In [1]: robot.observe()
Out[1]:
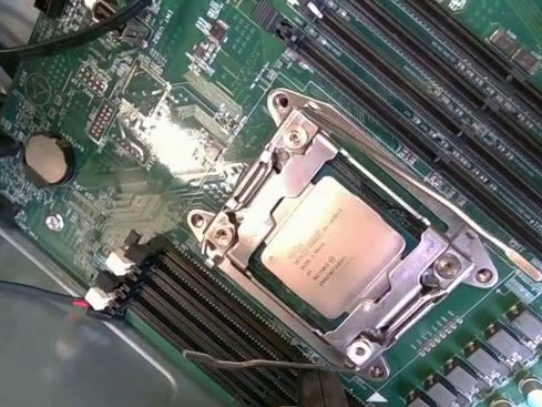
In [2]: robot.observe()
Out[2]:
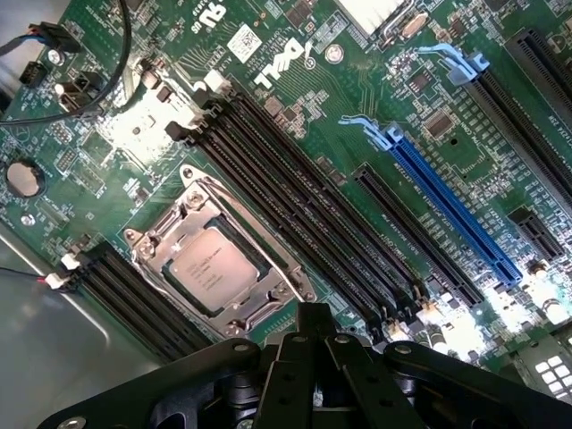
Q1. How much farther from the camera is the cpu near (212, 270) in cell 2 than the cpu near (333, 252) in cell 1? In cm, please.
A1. 3.8

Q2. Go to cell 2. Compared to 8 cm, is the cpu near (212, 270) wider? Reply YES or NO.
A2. NO

